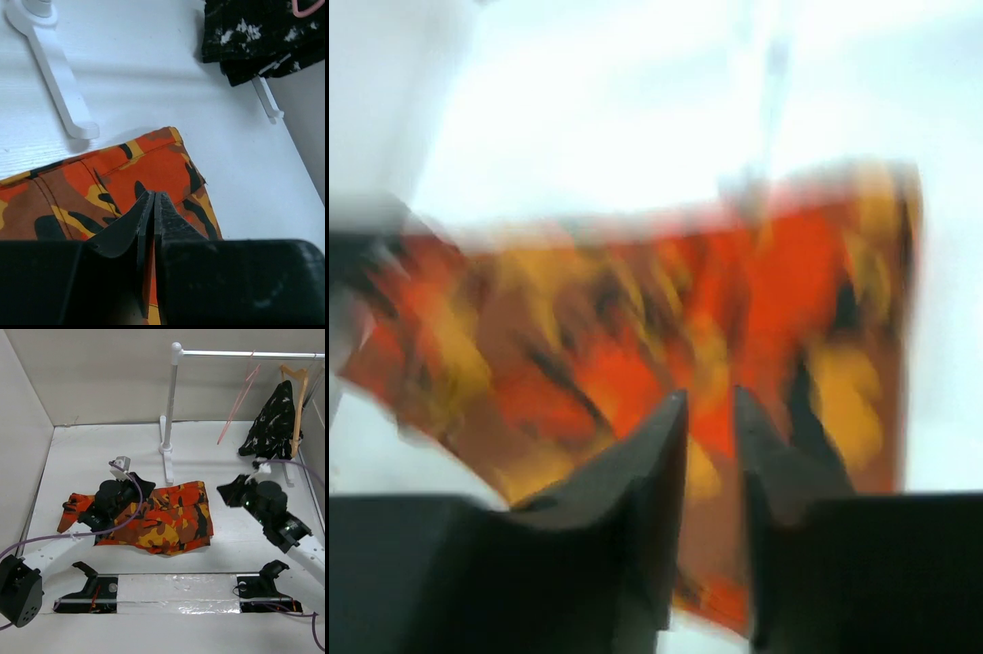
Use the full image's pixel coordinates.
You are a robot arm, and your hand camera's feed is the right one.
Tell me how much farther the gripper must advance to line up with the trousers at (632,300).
19.5 cm.
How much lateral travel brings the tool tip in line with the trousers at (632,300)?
6.6 cm left.
